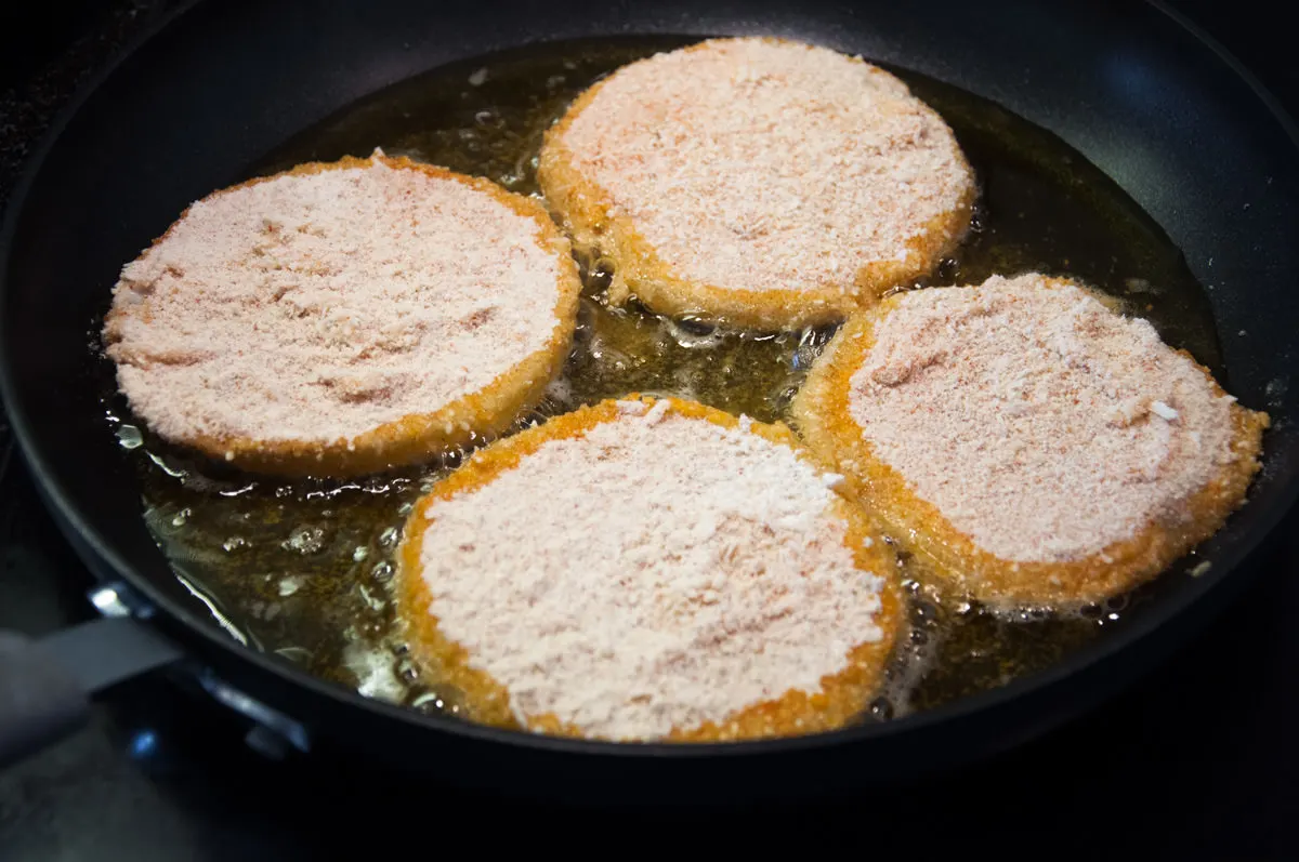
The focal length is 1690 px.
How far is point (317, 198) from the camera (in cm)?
43.2
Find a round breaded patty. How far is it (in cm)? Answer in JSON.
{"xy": [647, 579], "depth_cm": 35.0}
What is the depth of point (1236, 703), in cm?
34.8
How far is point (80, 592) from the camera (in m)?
0.355
